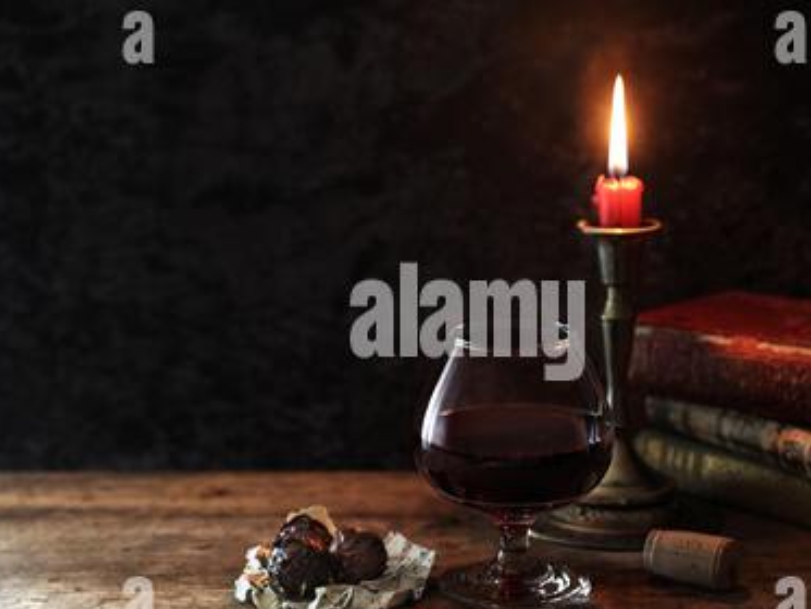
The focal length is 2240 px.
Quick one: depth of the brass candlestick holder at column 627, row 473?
1105 mm
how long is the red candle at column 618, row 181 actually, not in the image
72 mm
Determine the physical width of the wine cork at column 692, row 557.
22 mm
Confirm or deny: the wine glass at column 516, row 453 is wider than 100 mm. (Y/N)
N
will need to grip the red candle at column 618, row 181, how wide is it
18 mm
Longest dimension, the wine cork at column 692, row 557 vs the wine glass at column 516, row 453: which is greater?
The wine glass
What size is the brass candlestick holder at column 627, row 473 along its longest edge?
154 mm
